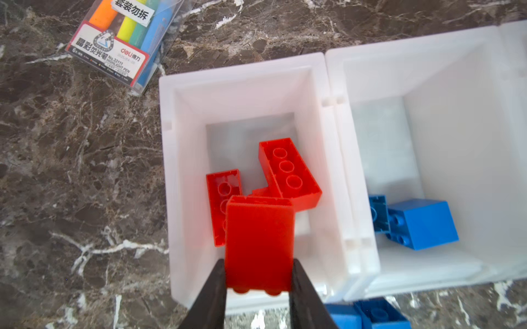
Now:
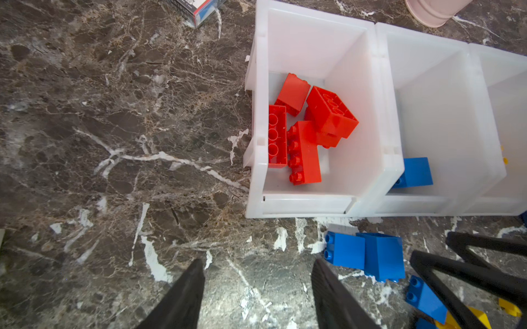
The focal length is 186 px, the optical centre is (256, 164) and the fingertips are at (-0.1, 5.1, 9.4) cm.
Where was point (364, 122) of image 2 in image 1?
[326, 195]
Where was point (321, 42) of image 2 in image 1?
[261, 92]
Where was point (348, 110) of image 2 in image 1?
[307, 169]
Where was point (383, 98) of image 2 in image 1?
[342, 165]
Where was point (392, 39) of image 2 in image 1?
[355, 64]
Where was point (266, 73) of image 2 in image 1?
[176, 169]
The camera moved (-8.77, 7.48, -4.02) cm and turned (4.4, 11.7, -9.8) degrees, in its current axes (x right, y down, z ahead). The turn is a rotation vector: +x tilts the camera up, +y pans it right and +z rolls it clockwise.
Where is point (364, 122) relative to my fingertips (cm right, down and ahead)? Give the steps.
Match in image 1: (326, 195)
Lens distortion: small
Without the rotation = (326, 195) rotated by (-4.4, -11.7, 9.8) degrees = (279, 216)
Shift in y = 216 - 122 = 94 px
Pixels from centre = 216 - 164 = 52 px
Depth = (focal length * move down - pixels from centre * move ahead) / shift = (186 * 7.48 - 52 * (-4.02)) / 94 = (1391.28 - (-209.04)) / 94 = 1600.32 / 94 = 17.0 cm
Right of the camera ≈ 9.9 cm
Down from the camera ≈ -3.6 cm
From the fingertips = (right, down, depth) - fingertips = (9.9, -3.6, 17.0) - (-0.1, 5.1, 9.4) = (10.0, -8.7, 7.6) cm
Between the fingers? no
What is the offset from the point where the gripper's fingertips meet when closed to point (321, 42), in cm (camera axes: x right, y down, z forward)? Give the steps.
Match in image 1: (261, 92)
Lens distortion: small
Without the rotation = (261, 92) rotated by (-4.4, -11.7, 9.8) degrees = (234, 106)
Shift in x = 234 - 321 = -87 px
Pixels from centre = 234 - 256 = -22 px
Depth = (focal length * move right - pixels from centre * move ahead) / shift = (186 * (-8.77) - (-22) * (-4.02)) / (-87) = (-1631.22 - 88.44) / (-87) = -1719.66 / (-87) = 19.8 cm
Right of the camera ≈ 6.9 cm
Down from the camera ≈ -12.2 cm
From the fingertips = (right, down, depth) - fingertips = (6.9, -12.2, 19.8) - (-0.1, 5.1, 9.4) = (7.0, -17.3, 10.4) cm
Between the fingers? no
